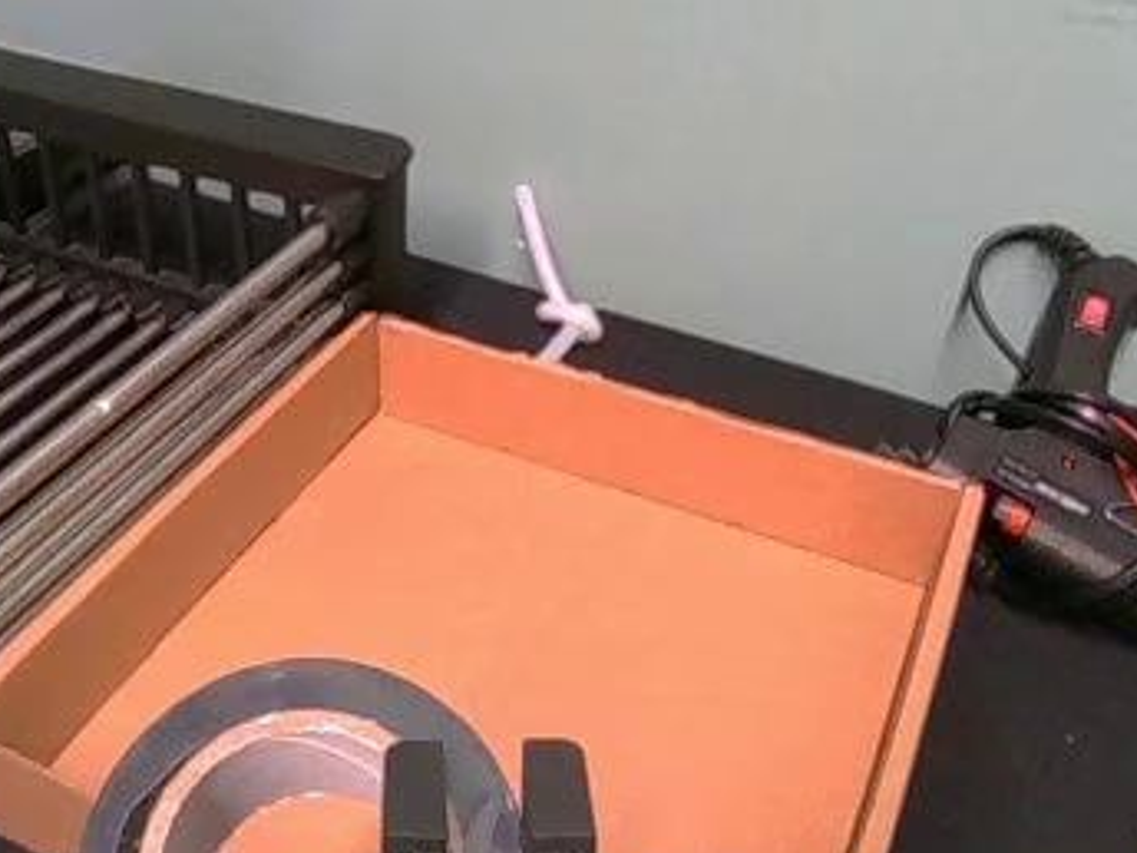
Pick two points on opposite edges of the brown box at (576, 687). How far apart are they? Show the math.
Real size ≈ 20.1 cm
Opposite edges: (105, 558), (908, 779)
Size in pixels = √((908 − 105)² + (779 − 558)²) = 833 px
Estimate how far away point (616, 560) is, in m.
0.40
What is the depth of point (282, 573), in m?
0.39
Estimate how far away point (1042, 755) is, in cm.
33.7
